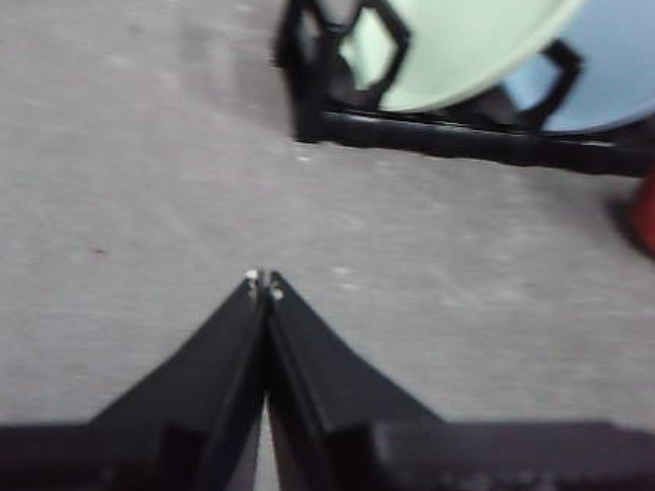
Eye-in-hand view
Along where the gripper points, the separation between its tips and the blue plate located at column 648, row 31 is 34 centimetres.
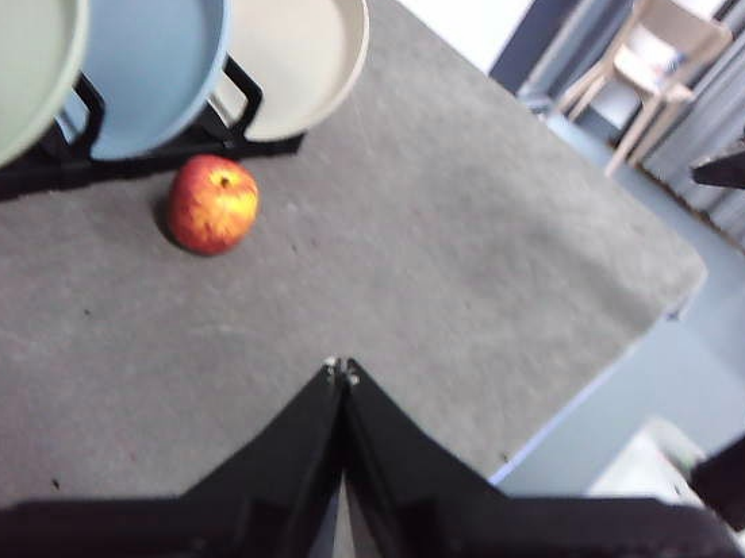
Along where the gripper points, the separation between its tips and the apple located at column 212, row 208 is 33 centimetres.
